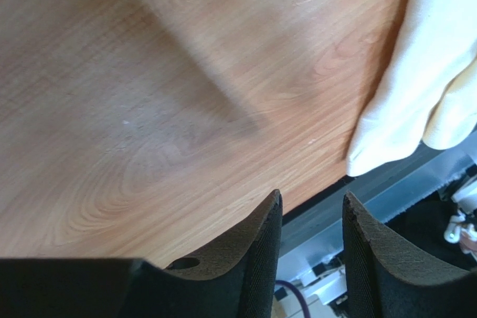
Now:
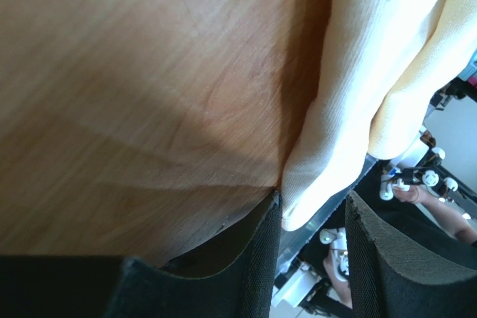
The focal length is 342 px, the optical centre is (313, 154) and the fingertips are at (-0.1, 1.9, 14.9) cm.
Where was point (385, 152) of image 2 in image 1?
[437, 143]
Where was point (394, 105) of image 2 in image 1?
[448, 103]
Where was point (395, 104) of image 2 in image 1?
[450, 102]
